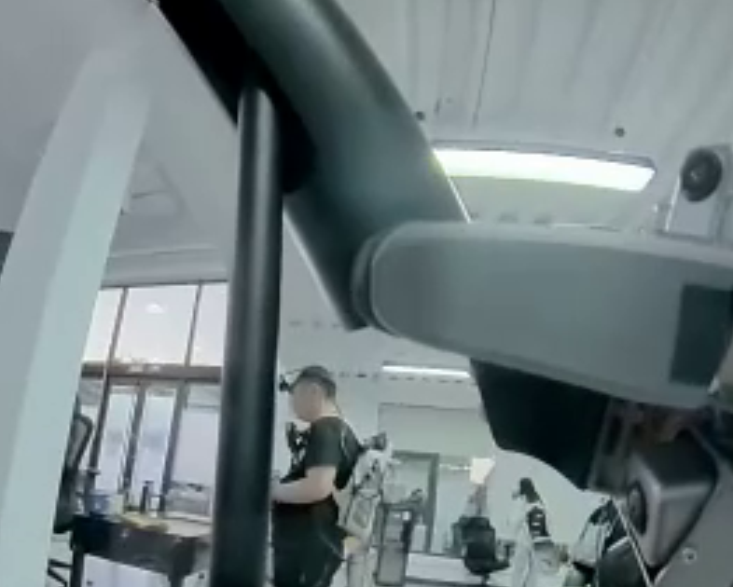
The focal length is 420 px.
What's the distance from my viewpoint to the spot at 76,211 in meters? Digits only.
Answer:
1.08
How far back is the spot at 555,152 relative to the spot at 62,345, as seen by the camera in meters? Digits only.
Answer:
1.03
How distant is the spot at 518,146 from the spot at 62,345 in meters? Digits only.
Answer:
1.99
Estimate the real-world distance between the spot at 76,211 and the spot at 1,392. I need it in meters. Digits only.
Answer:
0.58
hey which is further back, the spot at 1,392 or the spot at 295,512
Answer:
spot at 295,512
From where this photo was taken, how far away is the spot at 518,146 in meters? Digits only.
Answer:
2.01
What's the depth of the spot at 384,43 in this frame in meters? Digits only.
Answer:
1.92
